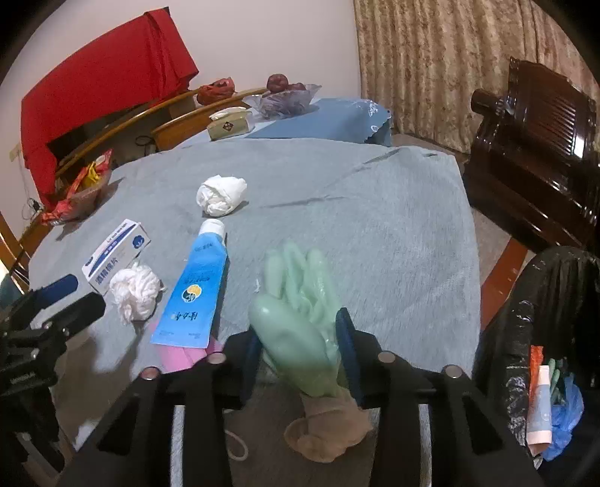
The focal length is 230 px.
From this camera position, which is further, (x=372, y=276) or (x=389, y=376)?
(x=372, y=276)

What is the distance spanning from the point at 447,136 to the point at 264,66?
162.4 cm

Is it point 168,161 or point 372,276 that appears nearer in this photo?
point 372,276

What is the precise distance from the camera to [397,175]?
261mm

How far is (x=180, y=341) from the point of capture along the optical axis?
131 millimetres

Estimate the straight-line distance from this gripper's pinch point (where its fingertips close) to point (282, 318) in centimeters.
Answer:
3.4

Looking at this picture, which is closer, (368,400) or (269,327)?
(368,400)

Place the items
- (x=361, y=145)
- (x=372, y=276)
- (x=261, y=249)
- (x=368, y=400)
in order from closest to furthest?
(x=368, y=400) < (x=372, y=276) < (x=261, y=249) < (x=361, y=145)

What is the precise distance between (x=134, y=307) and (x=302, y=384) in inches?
6.07

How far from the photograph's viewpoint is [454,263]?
147 mm

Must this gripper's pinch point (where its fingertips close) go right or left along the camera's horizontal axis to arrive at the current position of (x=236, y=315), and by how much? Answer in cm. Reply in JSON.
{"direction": "left", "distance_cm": 4.9}

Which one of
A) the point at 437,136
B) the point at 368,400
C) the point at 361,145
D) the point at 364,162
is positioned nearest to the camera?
the point at 368,400

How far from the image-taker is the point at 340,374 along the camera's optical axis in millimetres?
107

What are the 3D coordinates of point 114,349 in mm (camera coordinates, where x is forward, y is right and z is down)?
(151, -175, 88)

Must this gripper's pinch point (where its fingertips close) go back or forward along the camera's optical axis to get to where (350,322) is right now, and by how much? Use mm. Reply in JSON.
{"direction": "back", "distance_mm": 26}

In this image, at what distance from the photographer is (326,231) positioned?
8.34 inches

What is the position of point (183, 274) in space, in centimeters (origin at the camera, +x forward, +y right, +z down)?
(18.3, -10.2, 1.7)

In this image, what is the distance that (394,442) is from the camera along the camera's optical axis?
1.57 inches

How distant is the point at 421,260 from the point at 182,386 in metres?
0.177

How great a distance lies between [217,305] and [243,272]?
0.122ft

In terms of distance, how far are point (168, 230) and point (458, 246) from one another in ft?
1.064

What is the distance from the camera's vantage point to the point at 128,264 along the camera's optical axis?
235 mm

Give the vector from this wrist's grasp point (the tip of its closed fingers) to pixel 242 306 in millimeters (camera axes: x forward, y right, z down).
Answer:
(40, -45, 2)

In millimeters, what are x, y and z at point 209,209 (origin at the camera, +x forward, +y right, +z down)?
(247, -104, -53)

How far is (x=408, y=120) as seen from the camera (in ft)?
5.620

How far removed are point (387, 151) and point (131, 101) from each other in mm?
1419

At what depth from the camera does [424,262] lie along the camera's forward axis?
6.43 inches
